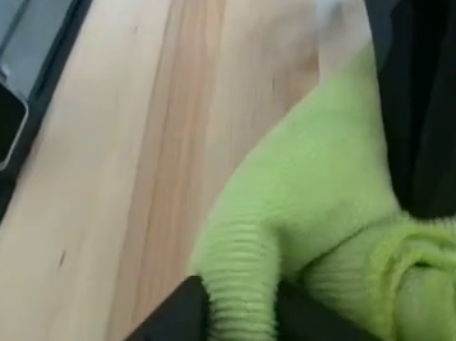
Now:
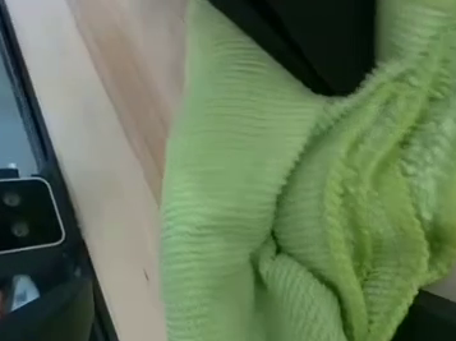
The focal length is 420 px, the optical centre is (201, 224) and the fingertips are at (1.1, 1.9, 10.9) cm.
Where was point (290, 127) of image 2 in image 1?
[368, 204]
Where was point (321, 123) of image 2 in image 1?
[386, 219]
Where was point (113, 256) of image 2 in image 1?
[35, 220]
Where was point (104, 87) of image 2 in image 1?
[154, 80]
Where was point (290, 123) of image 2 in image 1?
[369, 201]
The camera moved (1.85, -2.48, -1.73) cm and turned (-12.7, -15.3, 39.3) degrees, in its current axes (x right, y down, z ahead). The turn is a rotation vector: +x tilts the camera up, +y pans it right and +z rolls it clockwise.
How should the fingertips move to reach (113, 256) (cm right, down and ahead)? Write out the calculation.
Same point in image 1: (35, 220)
Lens distortion: small
With the camera's turn undone = (35, 220) rotated by (12.7, 15.3, -39.3) degrees = (150, 200)
Disparity in y = 200 - 256 = -56 px
Pixels from centre = 200 - 224 = -24 px
Depth = (focal length × move down - pixels from centre × move ahead) / disparity = (420 × (-2.48) - (-24) × (-1.73)) / (-56) = (-1041.6 - 41.52) / (-56) = -1083.12 / (-56) = 19.3 cm
Right of the camera = (x - centre x) × depth / focal length = (113 - 201) × 19.3 / 420 = -4.0 cm
Down from the camera = (y - centre y) × depth / focal length = (256 - 224) × 19.3 / 420 = 1.5 cm
From the fingertips = (right, down, depth) - fingertips = (-4.0, 1.5, 19.3) - (1.1, 1.9, 10.9) = (-5.1, -0.4, 8.4) cm
Between the fingers? no
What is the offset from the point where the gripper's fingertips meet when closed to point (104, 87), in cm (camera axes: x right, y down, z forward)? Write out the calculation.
Same point in image 1: (154, 80)
Lens distortion: small
With the camera's turn undone = (154, 80) rotated by (12.7, 15.3, -39.3) degrees = (140, 10)
Disparity in y = 10 - 87 = -77 px
Pixels from centre = 10 - 224 = -214 px
Depth = (focal length × move down - pixels from centre × move ahead) / disparity = (420 × (-2.48) - (-214) × (-1.73)) / (-77) = (-1041.6 - 370.22) / (-77) = -1411.82 / (-77) = 18.3 cm
Right of the camera = (x - centre x) × depth / focal length = (104 - 201) × 18.3 / 420 = -4.2 cm
Down from the camera = (y - centre y) × depth / focal length = (87 - 224) × 18.3 / 420 = -6.0 cm
From the fingertips = (right, down, depth) - fingertips = (-4.2, -6.0, 18.3) - (1.1, 1.9, 10.9) = (-5.3, -7.9, 7.4) cm
Between the fingers? no
